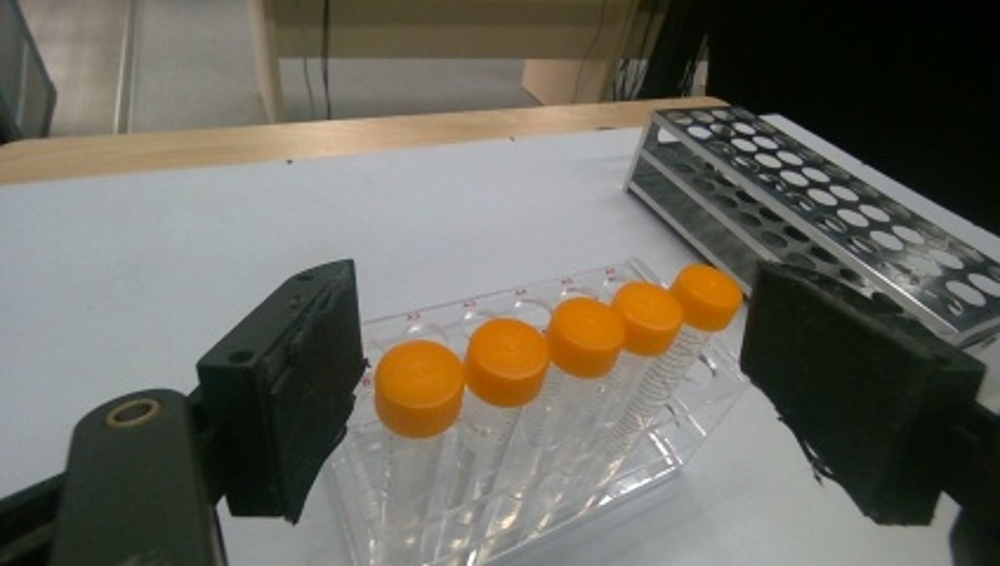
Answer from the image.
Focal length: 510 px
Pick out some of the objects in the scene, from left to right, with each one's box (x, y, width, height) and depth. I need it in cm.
1. clear plastic tube rack: [323, 259, 425, 307]; 19.7 cm
2. orange-capped test tube: [375, 340, 90, 224]; 11.5 cm
3. metal test tube rack: [625, 106, 375, 243]; 37.1 cm

